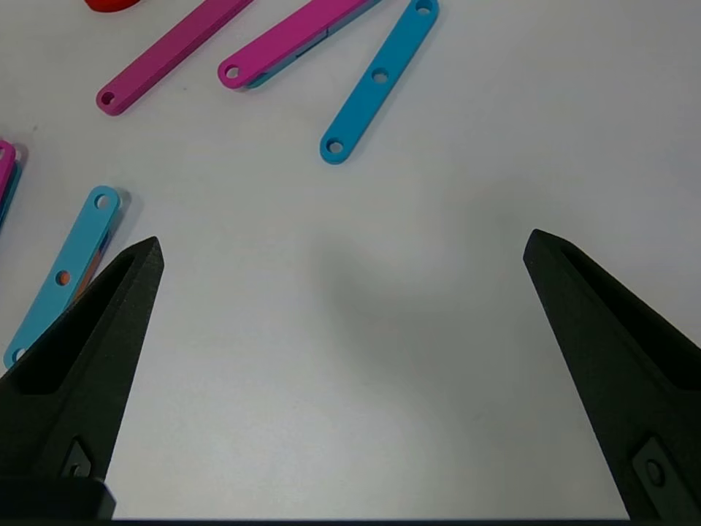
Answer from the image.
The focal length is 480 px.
Let me check the distance from the spot at (277, 429) to the spot at (98, 87). (in centimetres) Reply in plain English.
Answer:
24.5 cm or so.
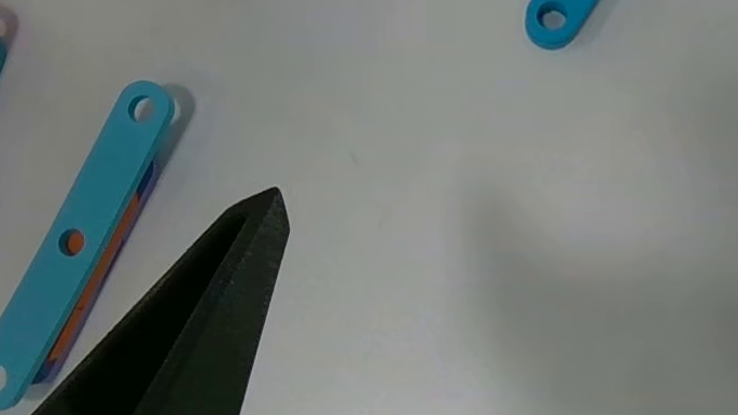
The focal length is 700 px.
Let me check the distance from the spot at (511, 337) to the spot at (154, 116). (in centimetres) Reply in plain English.
Answer:
14.0 cm or so.
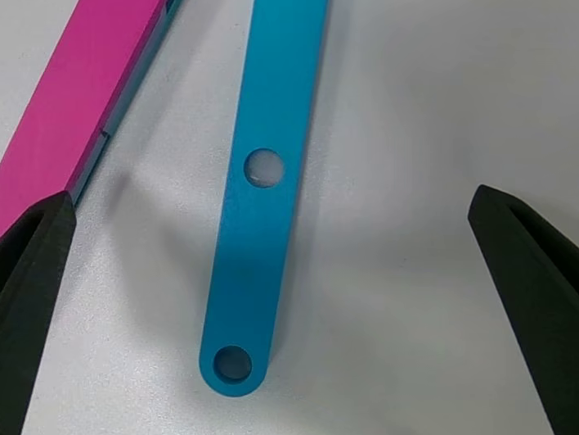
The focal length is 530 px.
Let me check the distance from the spot at (474, 6) to the spot at (55, 67). (in centimetres) Reply in plain English.
Answer:
10.6 cm or so.
